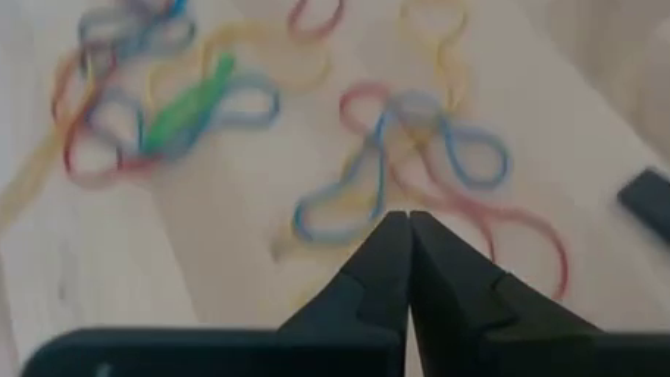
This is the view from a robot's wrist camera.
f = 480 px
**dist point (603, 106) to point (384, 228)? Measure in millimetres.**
approx. 195 millimetres

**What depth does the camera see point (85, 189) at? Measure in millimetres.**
approx. 285 millimetres

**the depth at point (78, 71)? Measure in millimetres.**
approx. 321 millimetres

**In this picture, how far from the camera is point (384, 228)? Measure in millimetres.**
approx. 95 millimetres

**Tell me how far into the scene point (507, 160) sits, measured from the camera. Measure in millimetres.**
approx. 235 millimetres

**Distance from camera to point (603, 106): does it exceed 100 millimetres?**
yes

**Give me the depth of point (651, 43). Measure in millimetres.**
approx. 240 millimetres

